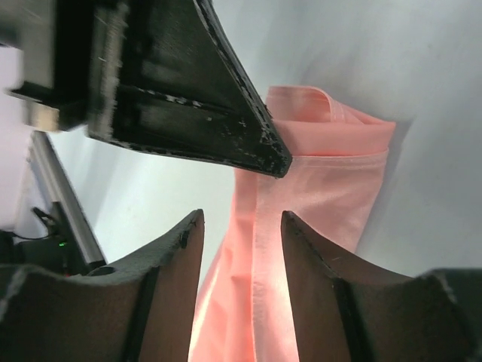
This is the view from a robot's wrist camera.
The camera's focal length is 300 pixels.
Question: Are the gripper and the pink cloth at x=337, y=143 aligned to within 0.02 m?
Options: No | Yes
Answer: No

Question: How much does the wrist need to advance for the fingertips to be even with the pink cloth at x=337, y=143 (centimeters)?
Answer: 2.6 cm

